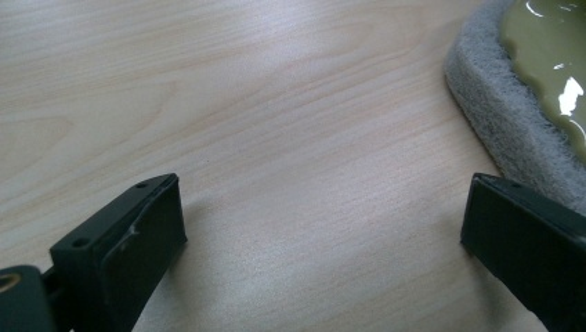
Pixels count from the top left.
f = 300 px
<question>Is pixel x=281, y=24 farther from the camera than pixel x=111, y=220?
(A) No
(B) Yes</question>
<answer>B</answer>
